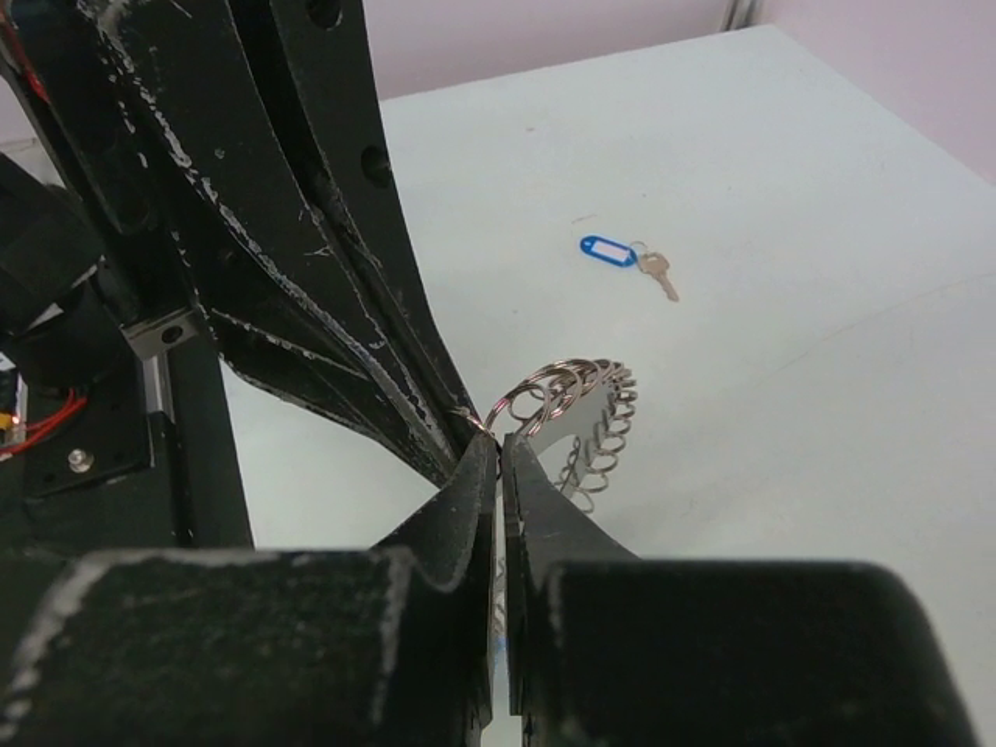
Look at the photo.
**Question:** If the gripper were to line up with the blue-tagged key at (x=599, y=248), would it shift left or right? Tell me briefly.
**Answer:** Pretty sure it's right.

